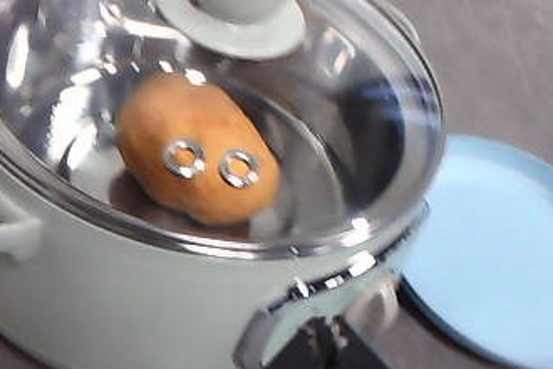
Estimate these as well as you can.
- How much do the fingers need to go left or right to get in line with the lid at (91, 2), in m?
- Something like 0.127 m to the left.
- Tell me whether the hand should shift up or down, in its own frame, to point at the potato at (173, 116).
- Go down.
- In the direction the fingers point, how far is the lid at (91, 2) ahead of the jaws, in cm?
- About 30.7 cm along the axis.
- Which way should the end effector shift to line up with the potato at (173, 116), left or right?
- It's left for the potato at (173, 116).
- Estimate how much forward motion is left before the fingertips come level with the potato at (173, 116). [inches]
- About 10.2 in.
